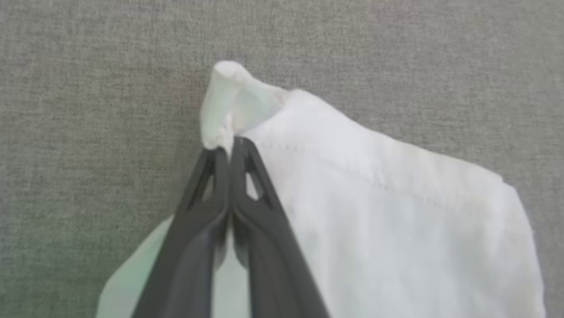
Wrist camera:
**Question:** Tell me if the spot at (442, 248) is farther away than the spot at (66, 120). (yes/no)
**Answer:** yes

